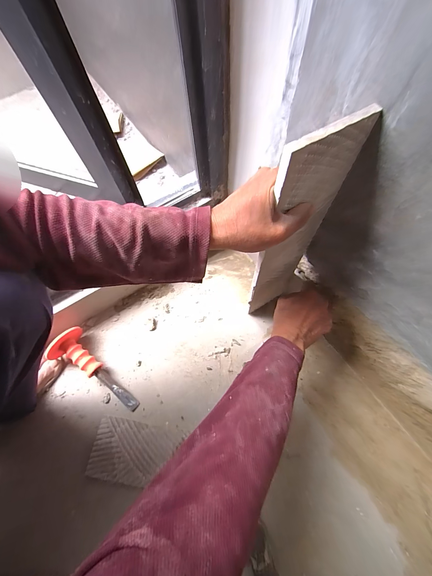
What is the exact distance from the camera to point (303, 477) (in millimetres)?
417

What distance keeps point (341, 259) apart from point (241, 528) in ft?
1.026

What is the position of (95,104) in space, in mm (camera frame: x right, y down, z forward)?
(-167, -254, 342)

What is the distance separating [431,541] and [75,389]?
643mm

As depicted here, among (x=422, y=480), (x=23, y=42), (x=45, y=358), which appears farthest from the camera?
(x=45, y=358)

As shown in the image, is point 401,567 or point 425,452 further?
point 425,452

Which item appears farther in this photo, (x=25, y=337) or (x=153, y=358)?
(x=153, y=358)

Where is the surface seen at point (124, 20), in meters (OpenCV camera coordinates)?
(-0.206, -0.604, 0.559)

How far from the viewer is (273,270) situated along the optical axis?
1.271ft

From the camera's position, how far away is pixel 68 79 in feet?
0.997

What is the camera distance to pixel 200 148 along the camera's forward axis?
1.471 feet

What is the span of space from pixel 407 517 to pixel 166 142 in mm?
960

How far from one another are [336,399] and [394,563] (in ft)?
0.729

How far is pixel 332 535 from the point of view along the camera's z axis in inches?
15.08

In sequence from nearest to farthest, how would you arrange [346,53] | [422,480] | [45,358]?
1. [346,53]
2. [422,480]
3. [45,358]

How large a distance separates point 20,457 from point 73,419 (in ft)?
0.346

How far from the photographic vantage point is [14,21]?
253 mm

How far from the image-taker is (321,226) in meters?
0.346

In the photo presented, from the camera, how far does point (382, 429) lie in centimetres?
43.8

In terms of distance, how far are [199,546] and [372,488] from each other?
381mm

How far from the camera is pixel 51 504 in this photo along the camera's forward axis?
41.1cm

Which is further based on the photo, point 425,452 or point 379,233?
point 425,452

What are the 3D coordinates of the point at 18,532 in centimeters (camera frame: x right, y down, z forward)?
(-32.1, 39.7, 40.2)
